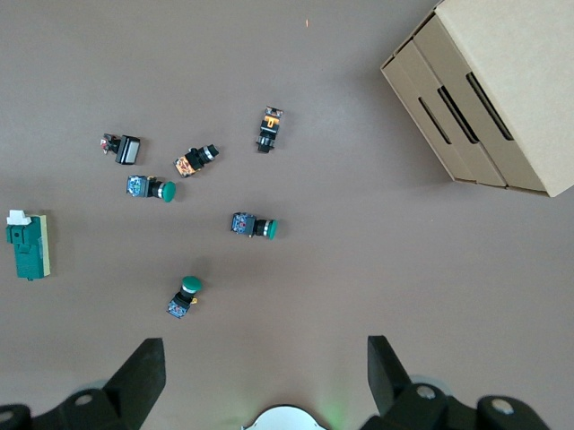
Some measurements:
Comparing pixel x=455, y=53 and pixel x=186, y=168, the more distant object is pixel x=186, y=168.
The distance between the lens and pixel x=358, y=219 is 65 centimetres.
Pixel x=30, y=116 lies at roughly 63 centimetres from the camera.
